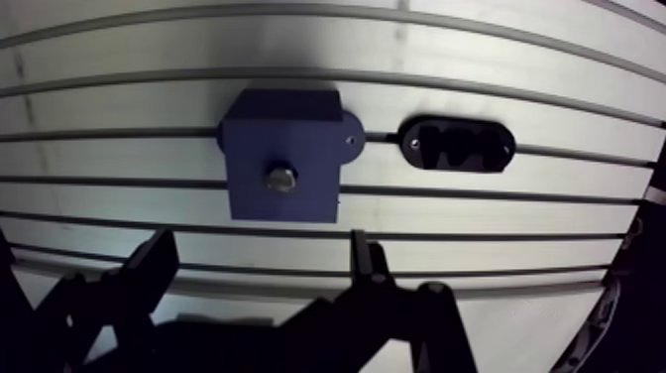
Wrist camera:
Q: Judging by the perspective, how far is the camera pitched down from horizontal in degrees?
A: 60°.
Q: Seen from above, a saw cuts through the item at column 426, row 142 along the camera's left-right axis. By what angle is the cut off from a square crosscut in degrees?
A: 90°.
